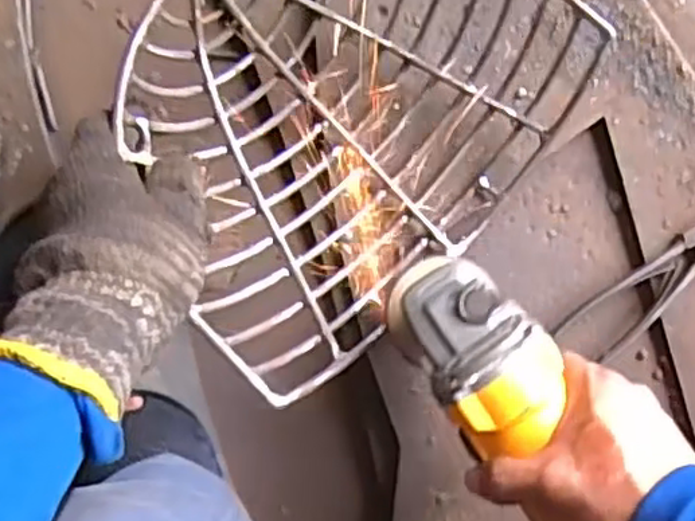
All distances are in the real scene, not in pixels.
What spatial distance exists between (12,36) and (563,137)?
1.156 feet

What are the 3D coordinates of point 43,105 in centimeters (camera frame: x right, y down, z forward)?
(-18.9, -9.8, 54.9)

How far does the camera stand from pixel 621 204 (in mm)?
559

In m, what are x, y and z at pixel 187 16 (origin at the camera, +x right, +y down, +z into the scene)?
(-0.088, -0.136, 0.474)

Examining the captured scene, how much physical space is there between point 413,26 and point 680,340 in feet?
0.923

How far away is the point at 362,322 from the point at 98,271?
20.5 cm

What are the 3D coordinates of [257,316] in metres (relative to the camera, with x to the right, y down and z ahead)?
(-0.050, 0.031, 0.488)

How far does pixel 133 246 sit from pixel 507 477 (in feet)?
0.707

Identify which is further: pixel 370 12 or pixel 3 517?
pixel 370 12

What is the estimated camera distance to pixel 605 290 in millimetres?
563

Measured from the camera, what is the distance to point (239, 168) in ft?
1.688

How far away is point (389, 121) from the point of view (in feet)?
1.757

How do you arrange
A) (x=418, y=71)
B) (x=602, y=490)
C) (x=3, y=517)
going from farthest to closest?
(x=418, y=71) > (x=602, y=490) > (x=3, y=517)

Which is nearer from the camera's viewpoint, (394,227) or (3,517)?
(3,517)

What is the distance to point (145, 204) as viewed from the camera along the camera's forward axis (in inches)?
16.22

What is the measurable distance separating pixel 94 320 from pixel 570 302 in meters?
0.323

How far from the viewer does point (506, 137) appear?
552mm

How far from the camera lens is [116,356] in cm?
37.8

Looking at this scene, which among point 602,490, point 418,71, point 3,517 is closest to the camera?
point 3,517

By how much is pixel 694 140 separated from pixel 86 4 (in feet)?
1.342

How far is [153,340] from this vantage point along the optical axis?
39.8cm

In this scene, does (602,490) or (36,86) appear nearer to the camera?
(602,490)

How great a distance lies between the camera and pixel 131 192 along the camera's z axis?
41.1 cm
